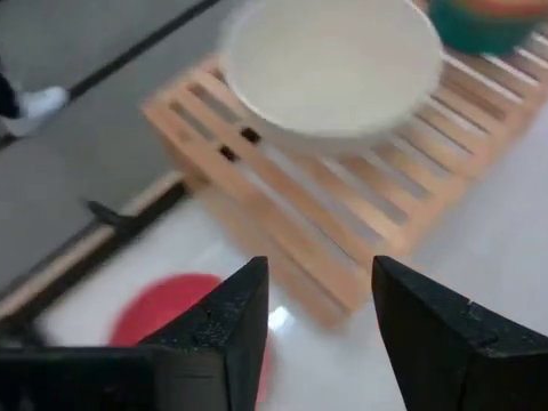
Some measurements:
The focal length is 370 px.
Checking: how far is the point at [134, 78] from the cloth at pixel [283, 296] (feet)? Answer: I can't tell, because I don't see any cloth.
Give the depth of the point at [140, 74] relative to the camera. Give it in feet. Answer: 6 ft
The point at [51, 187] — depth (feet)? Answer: 5 ft
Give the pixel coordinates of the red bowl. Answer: [164, 303]
